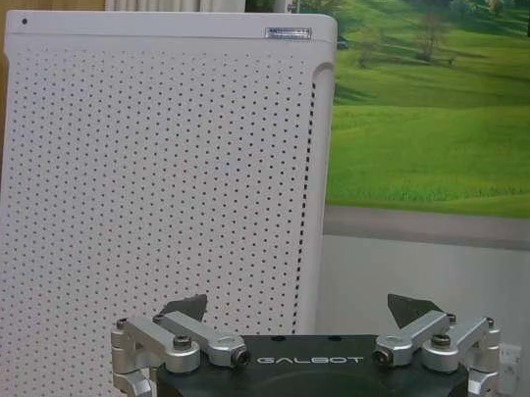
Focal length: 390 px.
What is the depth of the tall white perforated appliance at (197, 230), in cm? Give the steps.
Real size ≈ 54.3 cm
Opposite edges: (0, 221), (320, 237)
Size in pixels = √((320 - 0)² + (237 - 221)²) = 320 px
Distance = focal length × real size / size in pixels = 390 × 54.3 / 320 = 66.2 cm
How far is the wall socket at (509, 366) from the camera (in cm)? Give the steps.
Real size ≈ 12.4 cm
Opposite edges: (509, 394), (510, 345)
Size in pixels = √((510 - 509)² + (394 - 345)²) = 49 px
Distance = focal length × real size / size in pixels = 390 × 12.4 / 49 = 98.7 cm
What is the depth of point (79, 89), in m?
0.630
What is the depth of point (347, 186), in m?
1.097
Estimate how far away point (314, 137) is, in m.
0.586
